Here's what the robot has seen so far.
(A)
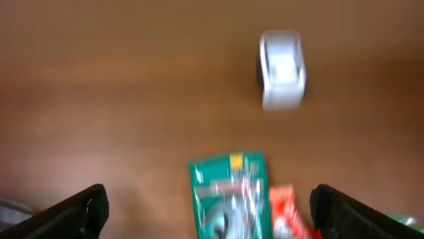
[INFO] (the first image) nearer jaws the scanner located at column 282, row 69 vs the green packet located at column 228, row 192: The green packet.
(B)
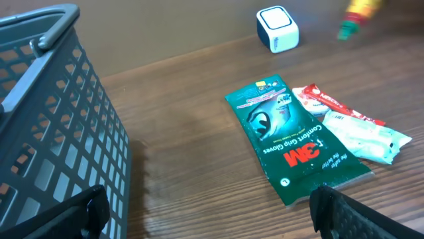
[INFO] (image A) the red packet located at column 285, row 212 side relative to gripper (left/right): Right.
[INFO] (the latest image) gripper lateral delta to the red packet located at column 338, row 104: 0.249 m to the right.
